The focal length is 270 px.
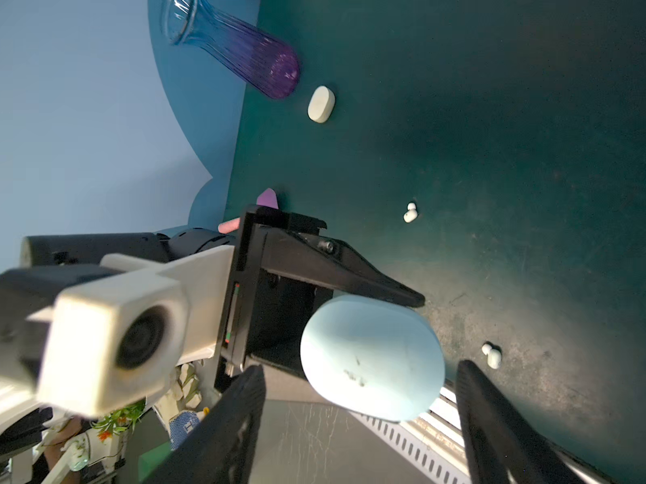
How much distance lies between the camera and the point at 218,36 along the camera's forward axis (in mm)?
450

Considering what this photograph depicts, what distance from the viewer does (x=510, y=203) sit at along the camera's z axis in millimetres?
326

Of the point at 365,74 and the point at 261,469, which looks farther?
the point at 261,469

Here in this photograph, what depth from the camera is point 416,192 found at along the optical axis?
1.332ft

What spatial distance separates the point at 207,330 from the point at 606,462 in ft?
1.402

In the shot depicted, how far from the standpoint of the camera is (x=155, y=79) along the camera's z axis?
0.572 metres

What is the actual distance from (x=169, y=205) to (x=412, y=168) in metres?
0.562

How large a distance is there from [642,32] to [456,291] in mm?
335

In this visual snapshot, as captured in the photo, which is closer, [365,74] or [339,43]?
[365,74]

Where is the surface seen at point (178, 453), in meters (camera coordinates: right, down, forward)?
(-0.036, 0.049, 0.075)

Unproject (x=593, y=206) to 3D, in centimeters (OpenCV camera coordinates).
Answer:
(30.5, -3.7, 27.5)

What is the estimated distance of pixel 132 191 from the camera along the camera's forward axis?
2.016 ft

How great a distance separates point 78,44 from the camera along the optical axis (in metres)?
0.491

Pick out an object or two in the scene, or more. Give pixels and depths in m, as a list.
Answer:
- pale blue oval charging case (373, 359): 0.109 m

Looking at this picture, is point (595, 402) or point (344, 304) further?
point (595, 402)

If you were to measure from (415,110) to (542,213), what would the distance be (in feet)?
0.738

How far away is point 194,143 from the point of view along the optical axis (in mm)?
657

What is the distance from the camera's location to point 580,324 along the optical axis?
0.937 ft
